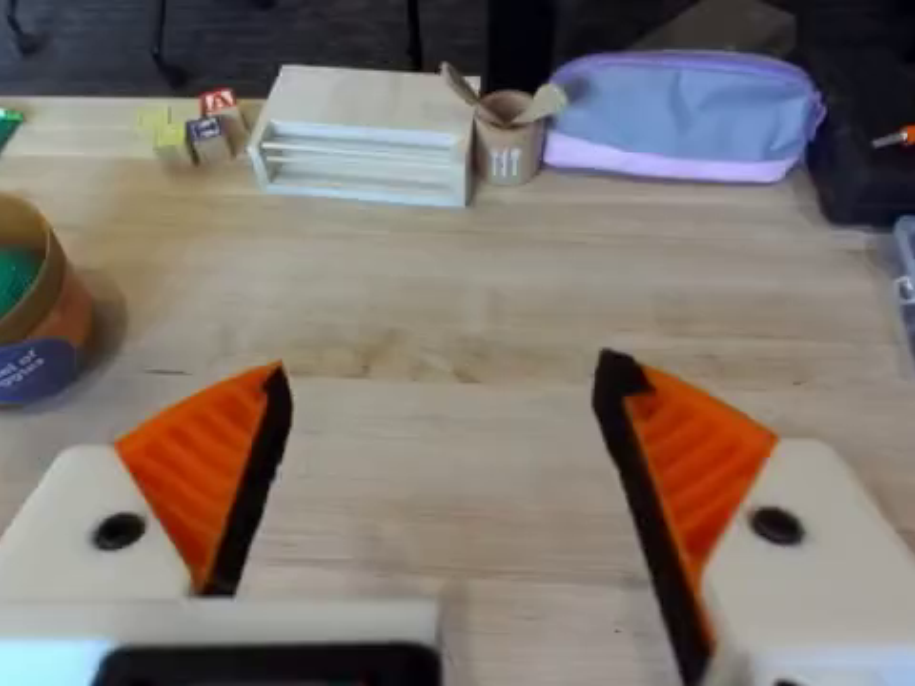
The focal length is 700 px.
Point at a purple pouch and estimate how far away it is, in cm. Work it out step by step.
Pixel: (700, 115)
Endpoints: (565, 110), (820, 120)
Apparent size = sqrt((820 - 565)^2 + (120 - 110)^2) = 255 px
True size: about 22.3 cm
Distance = focal length * true size / apparent size = 700 * 22.3 / 255 = 61.2 cm
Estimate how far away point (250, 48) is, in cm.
211.0
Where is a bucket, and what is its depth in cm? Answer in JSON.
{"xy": [10, 364], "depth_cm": 47.0}
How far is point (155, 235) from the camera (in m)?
0.623
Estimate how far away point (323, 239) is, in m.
0.613
